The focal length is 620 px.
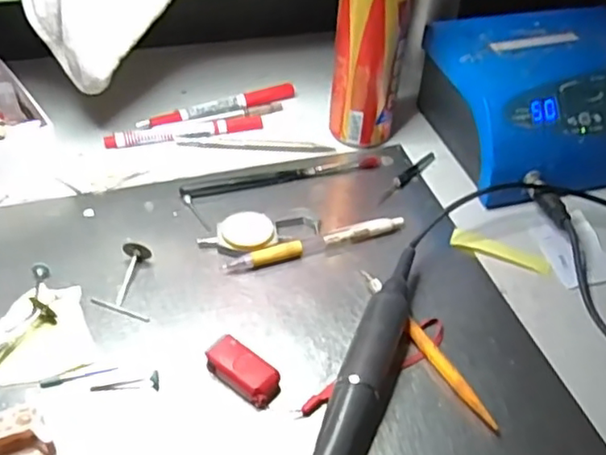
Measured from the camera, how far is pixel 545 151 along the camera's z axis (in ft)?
1.665

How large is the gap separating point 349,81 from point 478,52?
112mm

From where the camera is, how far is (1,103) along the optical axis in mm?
549

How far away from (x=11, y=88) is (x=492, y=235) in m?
0.422

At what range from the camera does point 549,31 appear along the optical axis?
22.50 inches

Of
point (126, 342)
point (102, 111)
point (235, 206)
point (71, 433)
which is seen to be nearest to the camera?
point (71, 433)

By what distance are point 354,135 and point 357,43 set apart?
0.276 ft

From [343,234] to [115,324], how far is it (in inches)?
6.90

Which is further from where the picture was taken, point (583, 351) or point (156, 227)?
point (156, 227)

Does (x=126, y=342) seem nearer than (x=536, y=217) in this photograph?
Yes

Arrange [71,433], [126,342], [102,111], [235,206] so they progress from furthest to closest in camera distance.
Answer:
1. [102,111]
2. [235,206]
3. [126,342]
4. [71,433]

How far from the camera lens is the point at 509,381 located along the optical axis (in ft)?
1.266

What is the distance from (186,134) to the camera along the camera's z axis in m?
0.560

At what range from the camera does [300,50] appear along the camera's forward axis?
771mm

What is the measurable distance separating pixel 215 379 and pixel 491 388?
17.3 cm

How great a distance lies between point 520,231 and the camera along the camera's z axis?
0.495 m

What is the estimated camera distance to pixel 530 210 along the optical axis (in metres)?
0.506

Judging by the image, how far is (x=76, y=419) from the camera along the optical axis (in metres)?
0.340

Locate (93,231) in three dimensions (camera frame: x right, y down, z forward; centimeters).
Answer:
(-15.7, 0.4, 46.9)

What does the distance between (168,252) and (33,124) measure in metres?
0.176

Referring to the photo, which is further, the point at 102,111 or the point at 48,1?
the point at 102,111

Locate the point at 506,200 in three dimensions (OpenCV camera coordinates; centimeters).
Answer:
(16.7, -2.1, 51.0)

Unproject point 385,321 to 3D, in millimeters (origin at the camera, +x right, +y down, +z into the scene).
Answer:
(52, 59, 383)
